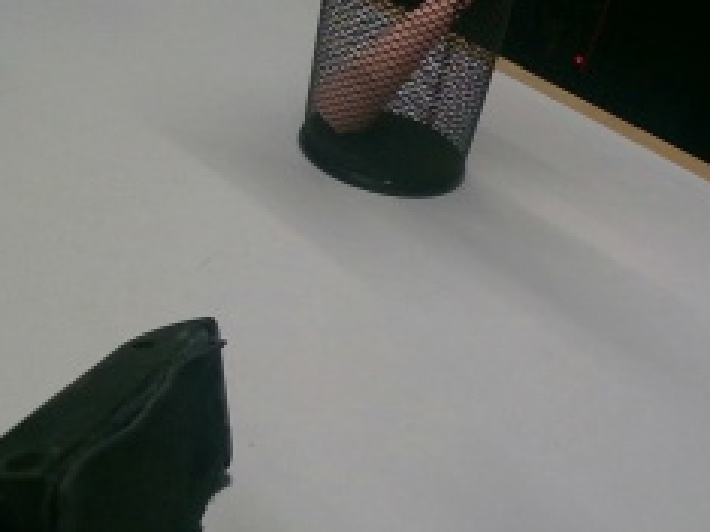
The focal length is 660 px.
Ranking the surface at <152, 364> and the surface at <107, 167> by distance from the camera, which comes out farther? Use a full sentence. From the camera's viewpoint, the farther of the surface at <152, 364> and the surface at <107, 167> is the surface at <107, 167>.
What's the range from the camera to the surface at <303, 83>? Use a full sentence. Seen from the camera, the surface at <303, 83> lies at a depth of 39.4 centimetres.
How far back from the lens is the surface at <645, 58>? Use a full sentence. The camera sees the surface at <645, 58> at a depth of 172.8 centimetres.
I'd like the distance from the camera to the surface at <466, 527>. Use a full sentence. Judging by eye, the surface at <466, 527> is 16.6 centimetres from the camera.
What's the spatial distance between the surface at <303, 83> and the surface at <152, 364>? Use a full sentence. The vector from the surface at <303, 83> to the surface at <152, 364> has a length of 33.5 centimetres.
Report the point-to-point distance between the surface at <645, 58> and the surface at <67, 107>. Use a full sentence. From the surface at <645, 58> to the surface at <67, 107> it is 176.0 centimetres.
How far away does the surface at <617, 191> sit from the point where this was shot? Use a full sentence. Seen from the camera, the surface at <617, 191> lies at a depth of 35.5 centimetres.
